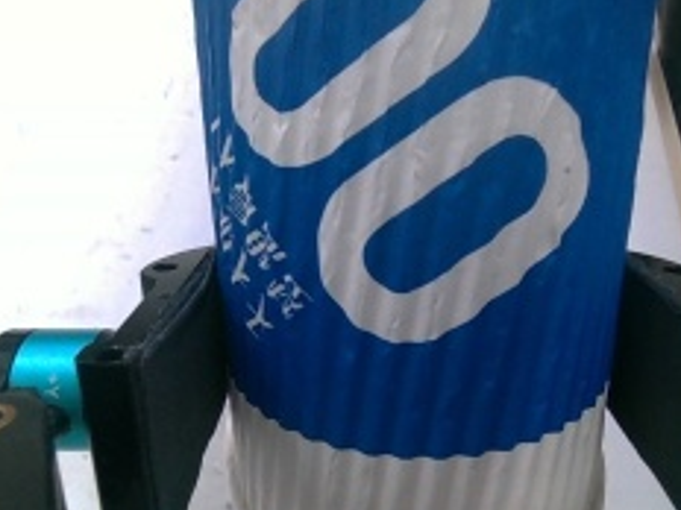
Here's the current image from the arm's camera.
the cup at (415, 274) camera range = 7.3cm
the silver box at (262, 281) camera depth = Silver box not visible
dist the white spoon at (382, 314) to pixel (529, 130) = Not in view
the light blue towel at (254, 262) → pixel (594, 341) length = Not in frame
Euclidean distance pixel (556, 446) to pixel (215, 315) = 5.2cm
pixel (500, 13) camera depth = 6.4cm
